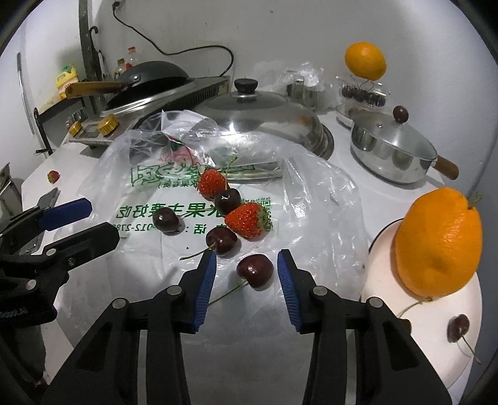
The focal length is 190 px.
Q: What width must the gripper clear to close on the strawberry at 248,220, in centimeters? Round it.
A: 3 centimeters.
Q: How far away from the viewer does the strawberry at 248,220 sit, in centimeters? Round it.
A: 17 centimeters.
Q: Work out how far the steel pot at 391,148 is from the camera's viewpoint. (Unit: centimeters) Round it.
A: 20 centimeters.
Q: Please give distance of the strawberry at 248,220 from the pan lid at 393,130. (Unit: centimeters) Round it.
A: 26 centimeters.
